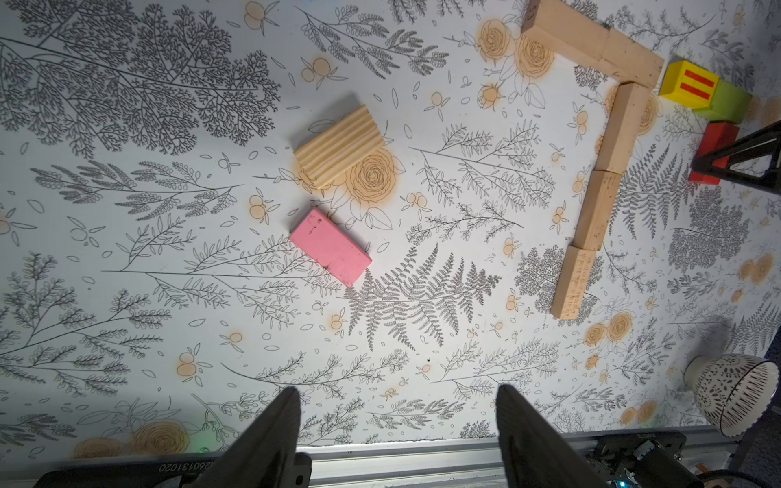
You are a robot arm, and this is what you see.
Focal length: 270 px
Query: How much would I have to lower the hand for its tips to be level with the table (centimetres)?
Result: roughly 14.6 cm
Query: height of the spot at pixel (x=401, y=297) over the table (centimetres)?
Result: roughly 0.0 cm
